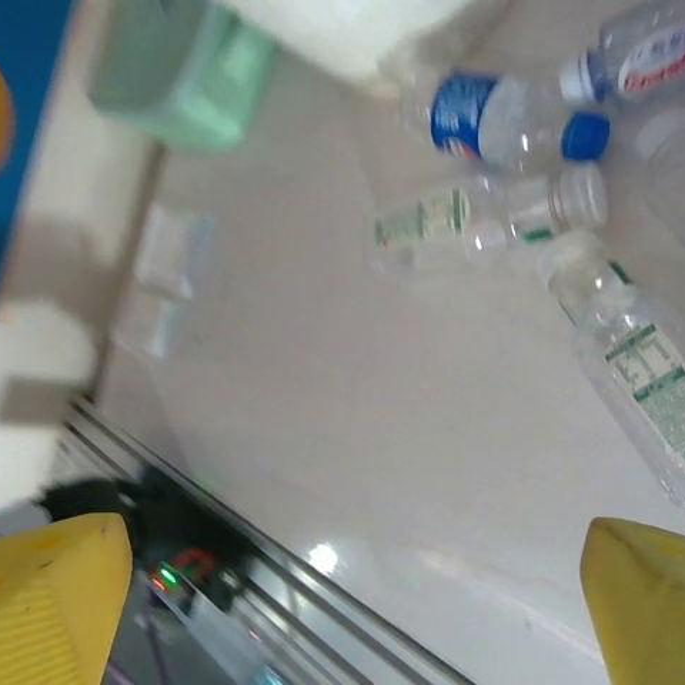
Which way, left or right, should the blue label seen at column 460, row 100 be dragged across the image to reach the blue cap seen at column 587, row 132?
Right.

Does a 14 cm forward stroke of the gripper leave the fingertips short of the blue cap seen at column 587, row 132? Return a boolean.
True

